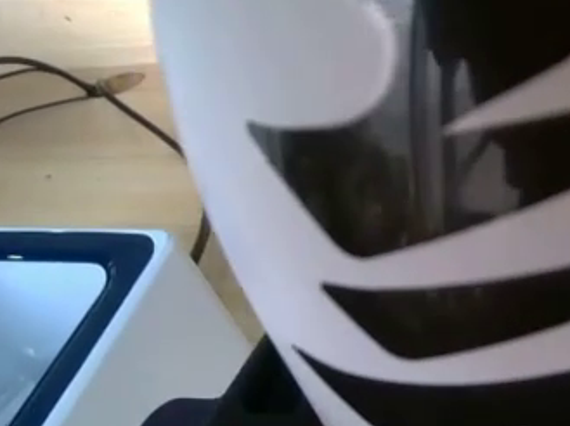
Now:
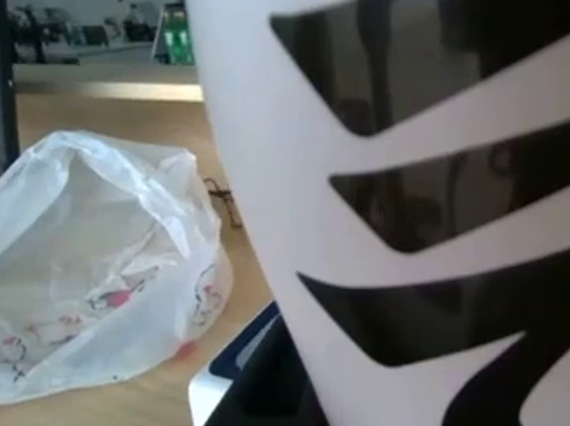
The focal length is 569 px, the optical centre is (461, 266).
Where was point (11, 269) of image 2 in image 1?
out of view
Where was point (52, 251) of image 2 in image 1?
out of view
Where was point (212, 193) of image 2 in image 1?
out of view
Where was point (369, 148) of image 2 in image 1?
moved
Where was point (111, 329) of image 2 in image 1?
out of view
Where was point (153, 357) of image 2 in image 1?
out of view
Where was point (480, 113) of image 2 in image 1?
moved
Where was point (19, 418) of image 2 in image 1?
out of view
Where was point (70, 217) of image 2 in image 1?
out of view
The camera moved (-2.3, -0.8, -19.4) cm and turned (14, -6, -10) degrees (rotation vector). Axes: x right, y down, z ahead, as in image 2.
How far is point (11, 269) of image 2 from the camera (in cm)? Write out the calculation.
Same point in image 1: out of view, so can't triangulate
Estimated depth ≈ 50.8 cm
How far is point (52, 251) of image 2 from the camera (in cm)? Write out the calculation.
Same point in image 1: out of view, so can't triangulate
Estimated depth ≈ 53.1 cm
